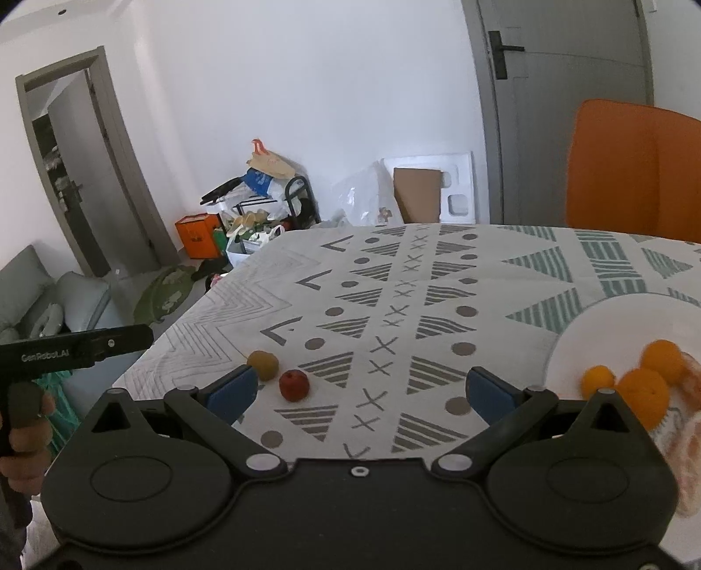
### Roughly how far is the surface at 546,399 from the surface at 575,257 in the actual scene?
I'd say 29.9 centimeters.

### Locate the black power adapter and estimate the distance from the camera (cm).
I'd need a view that shows the black power adapter, and this one doesn't.

### Which is further off, the surface at 126,58 or the surface at 550,166?
Probably the surface at 126,58.

